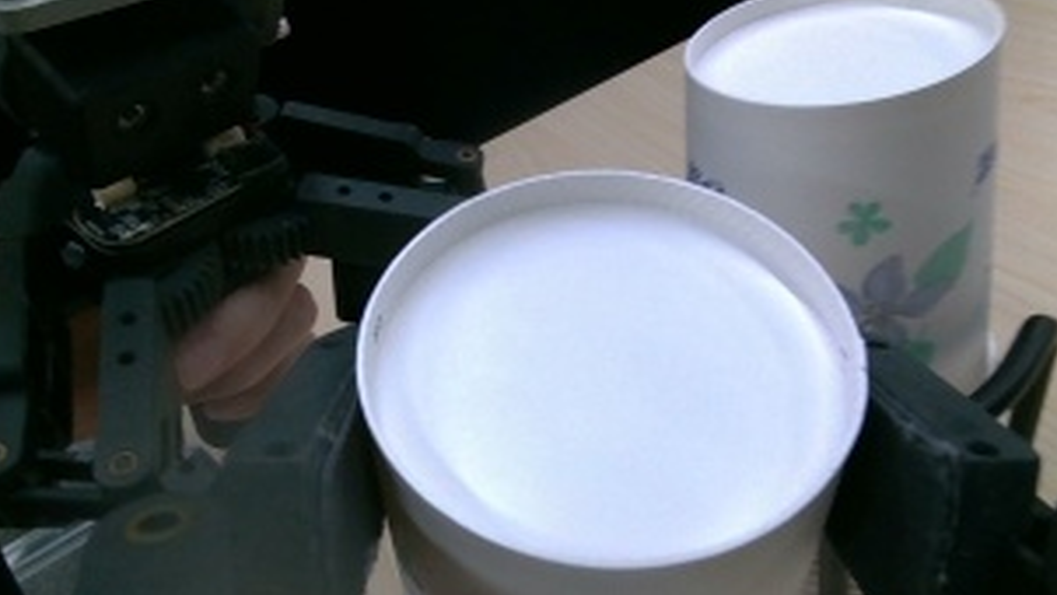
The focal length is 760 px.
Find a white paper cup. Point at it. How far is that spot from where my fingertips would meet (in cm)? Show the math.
Where the fingertips would meet: at (590, 372), depth ≈ 11.2 cm
White paper cup: at (610, 362), depth ≈ 8.1 cm
Ahead = object depth - fingertip depth = 8.1 - 11.2 = -3.1 cm
Right of the fingertips ≈ 0.0 cm
Down from the fingertips ≈ -0.3 cm
Distance = √(ahead² + right² + down²) = √((-3.1)² + 0.0² + (-0.3)²) = 3.1 cm
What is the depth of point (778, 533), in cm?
6.9
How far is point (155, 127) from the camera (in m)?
0.15
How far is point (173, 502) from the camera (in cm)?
6.5
